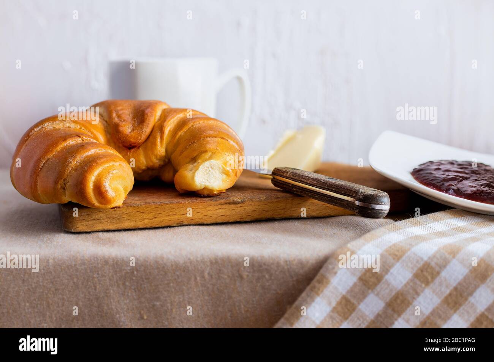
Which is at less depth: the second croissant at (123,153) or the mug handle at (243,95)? the second croissant
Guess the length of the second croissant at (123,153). about 14.7 centimetres
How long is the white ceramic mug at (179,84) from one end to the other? about 11.5 centimetres
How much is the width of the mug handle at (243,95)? about 3.0 centimetres
